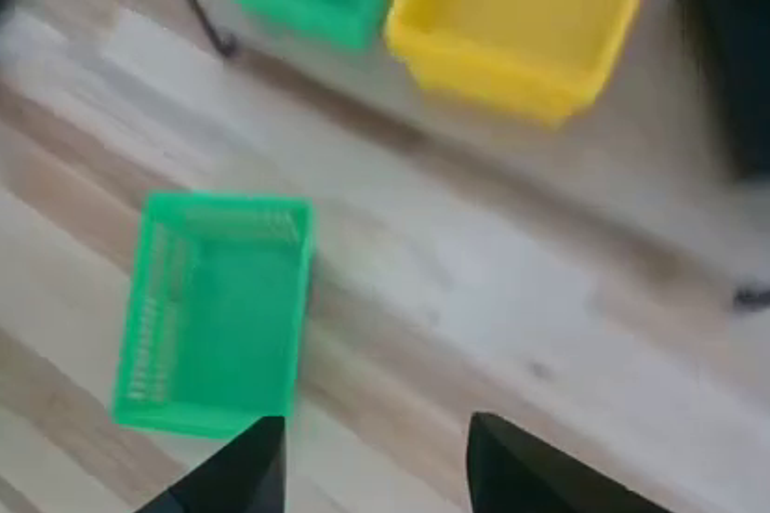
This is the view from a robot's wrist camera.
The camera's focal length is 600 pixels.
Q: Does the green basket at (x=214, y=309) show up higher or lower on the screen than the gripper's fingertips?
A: higher
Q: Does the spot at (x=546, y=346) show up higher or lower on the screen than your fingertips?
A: higher
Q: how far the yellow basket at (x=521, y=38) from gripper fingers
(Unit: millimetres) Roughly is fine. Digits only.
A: 338
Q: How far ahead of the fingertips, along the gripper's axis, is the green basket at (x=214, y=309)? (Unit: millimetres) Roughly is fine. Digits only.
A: 305
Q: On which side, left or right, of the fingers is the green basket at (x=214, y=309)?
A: left
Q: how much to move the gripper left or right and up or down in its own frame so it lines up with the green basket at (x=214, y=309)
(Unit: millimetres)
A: 87 to the left, 73 down
